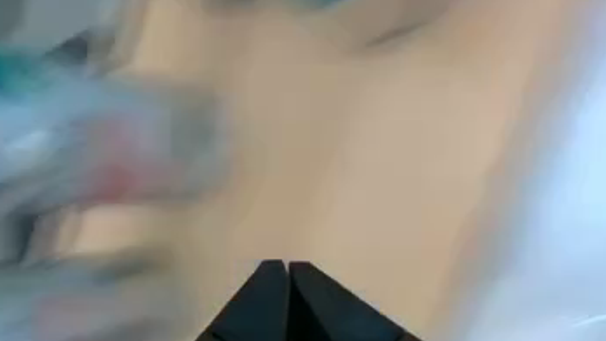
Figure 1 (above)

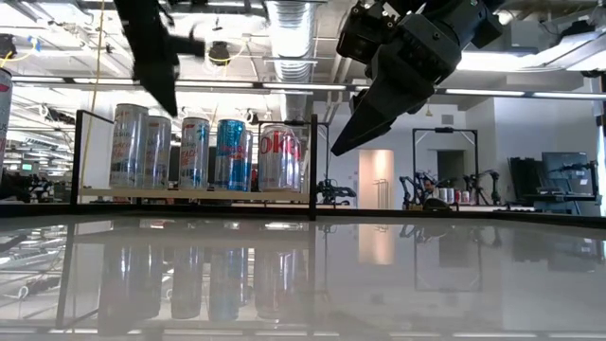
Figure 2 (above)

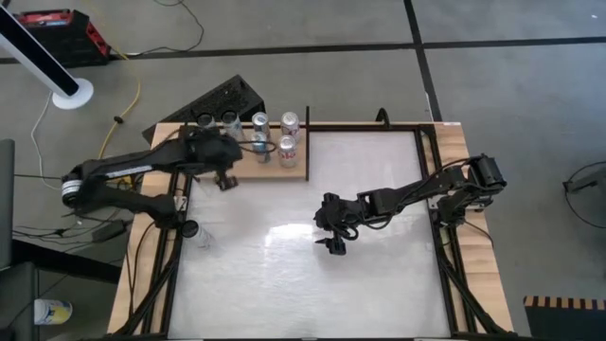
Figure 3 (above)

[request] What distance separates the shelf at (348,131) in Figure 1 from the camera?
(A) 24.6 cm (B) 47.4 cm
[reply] A
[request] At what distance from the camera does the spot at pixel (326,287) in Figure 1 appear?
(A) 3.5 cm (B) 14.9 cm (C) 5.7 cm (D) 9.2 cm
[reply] D
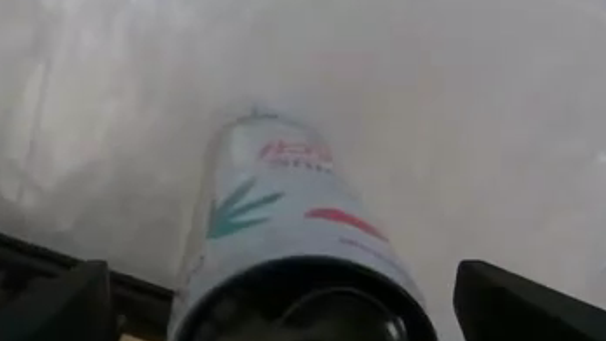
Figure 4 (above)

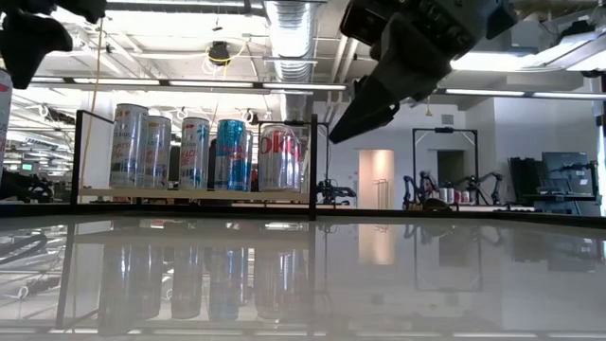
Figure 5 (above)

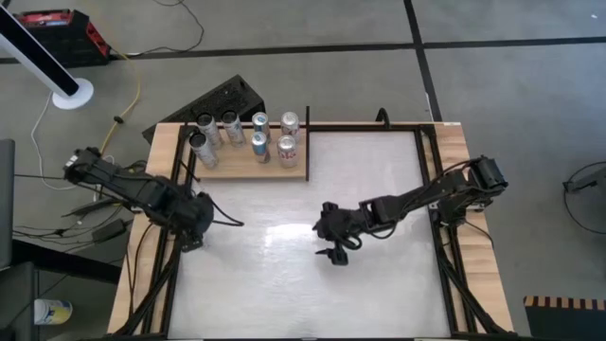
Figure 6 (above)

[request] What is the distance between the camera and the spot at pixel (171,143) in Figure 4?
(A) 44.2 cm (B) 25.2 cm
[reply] B
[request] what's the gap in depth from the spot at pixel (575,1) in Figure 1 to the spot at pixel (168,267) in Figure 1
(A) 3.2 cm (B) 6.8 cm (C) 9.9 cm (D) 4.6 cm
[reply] D
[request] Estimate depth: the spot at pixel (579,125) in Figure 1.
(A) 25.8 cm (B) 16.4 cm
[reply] A
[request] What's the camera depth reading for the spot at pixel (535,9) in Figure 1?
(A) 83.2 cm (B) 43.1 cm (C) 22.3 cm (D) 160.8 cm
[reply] C
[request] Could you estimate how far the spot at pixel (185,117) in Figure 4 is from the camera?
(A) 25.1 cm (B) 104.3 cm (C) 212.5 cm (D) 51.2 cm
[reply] A
